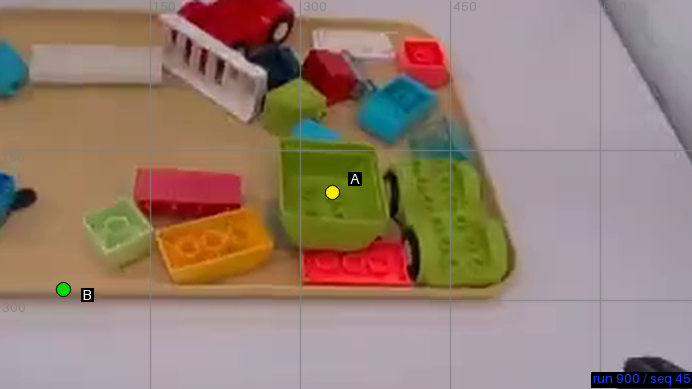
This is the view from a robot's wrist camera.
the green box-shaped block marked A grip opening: 6.3 centimetres
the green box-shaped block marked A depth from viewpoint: 48.8 centimetres
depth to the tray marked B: 44.2 centimetres
